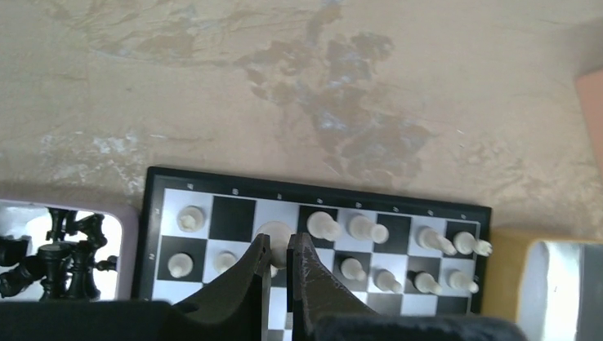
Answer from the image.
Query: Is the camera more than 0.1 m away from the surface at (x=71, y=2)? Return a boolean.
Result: True
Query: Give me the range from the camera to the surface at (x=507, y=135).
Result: Around 0.323 m.
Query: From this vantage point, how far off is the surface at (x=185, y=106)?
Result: 0.264 m.
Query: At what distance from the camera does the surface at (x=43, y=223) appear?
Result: Somewhere near 0.238 m.
